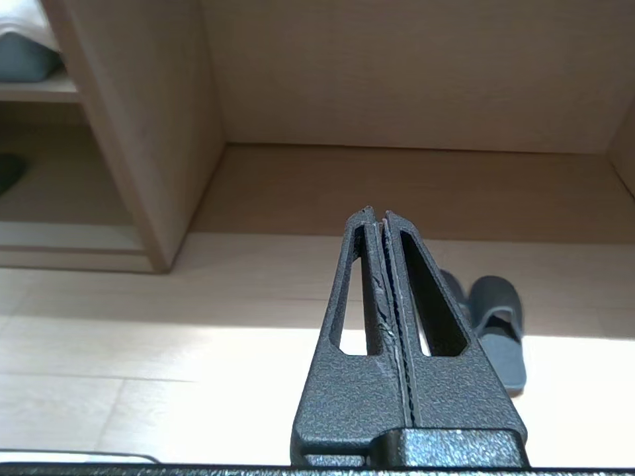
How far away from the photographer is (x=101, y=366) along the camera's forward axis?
0.828m

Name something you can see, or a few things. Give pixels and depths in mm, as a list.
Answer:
- slippers (497,324): 817 mm

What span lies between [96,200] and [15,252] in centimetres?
19.9

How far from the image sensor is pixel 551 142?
48.11 inches

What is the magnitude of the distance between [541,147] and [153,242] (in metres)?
1.104

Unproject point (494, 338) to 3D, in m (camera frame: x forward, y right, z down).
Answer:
(0.805, 0.344, 0.196)

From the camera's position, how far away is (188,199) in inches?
41.85

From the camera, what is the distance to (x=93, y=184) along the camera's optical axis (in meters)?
1.111

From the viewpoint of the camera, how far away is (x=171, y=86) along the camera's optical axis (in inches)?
37.21

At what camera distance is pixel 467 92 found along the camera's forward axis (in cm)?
115.7

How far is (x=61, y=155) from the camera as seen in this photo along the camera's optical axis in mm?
1208

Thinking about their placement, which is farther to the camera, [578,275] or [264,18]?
[264,18]

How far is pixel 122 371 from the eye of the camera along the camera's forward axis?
819 millimetres

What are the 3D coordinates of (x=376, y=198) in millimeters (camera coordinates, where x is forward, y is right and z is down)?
(1121, 156, -106)

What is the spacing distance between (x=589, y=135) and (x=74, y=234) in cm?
138.4

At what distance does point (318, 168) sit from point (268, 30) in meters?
0.383

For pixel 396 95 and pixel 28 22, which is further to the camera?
pixel 396 95
